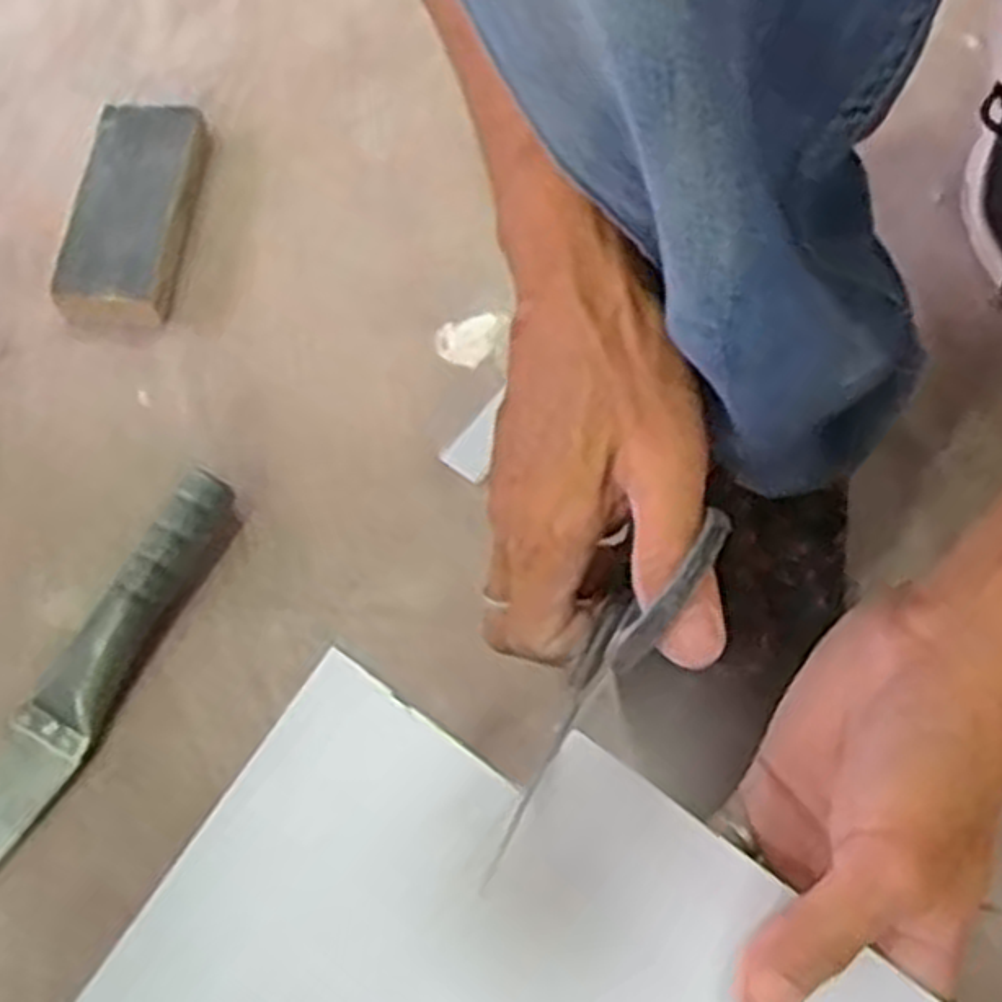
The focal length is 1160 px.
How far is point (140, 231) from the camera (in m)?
0.581
